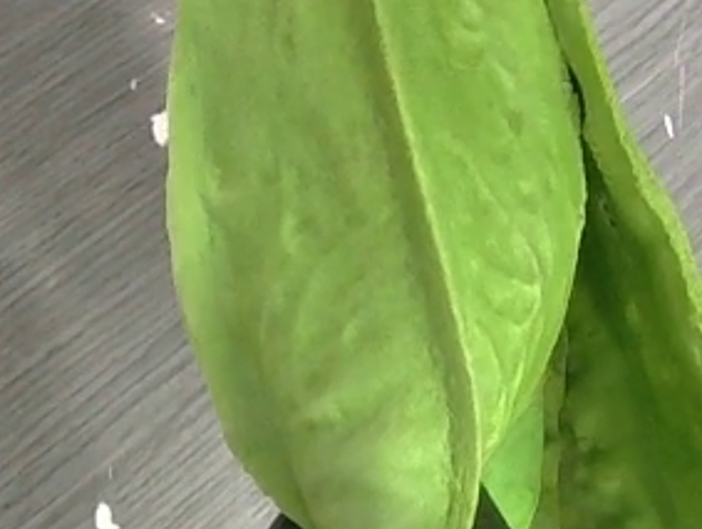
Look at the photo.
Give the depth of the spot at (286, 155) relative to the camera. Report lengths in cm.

10.8 cm

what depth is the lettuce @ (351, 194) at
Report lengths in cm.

10.5 cm

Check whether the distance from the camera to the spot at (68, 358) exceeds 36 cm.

No

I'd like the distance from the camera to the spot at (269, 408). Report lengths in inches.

4.2 in

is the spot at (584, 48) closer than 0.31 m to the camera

Yes

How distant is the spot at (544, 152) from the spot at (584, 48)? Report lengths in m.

0.025 m

